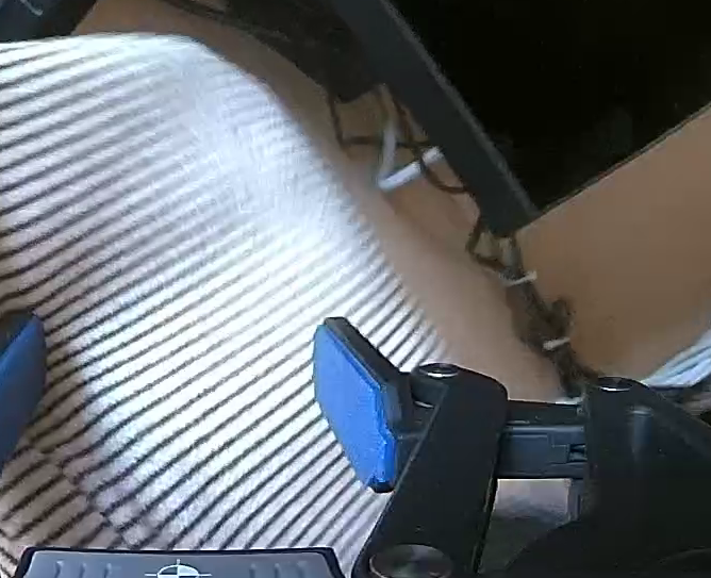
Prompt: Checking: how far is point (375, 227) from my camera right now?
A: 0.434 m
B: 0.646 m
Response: A

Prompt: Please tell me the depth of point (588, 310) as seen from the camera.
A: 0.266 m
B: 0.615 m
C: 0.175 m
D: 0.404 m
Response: B

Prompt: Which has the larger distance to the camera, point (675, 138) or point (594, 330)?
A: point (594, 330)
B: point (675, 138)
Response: A

